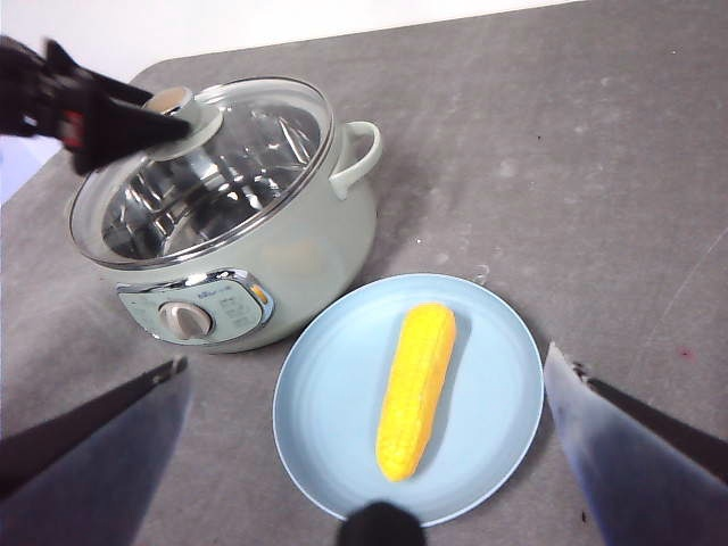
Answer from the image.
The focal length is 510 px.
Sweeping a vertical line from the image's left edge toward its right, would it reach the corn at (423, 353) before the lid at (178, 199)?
no
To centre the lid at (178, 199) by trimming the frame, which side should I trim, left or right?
right
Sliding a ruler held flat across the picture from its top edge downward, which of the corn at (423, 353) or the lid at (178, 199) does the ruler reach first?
the lid
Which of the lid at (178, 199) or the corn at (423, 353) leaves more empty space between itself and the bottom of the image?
the lid
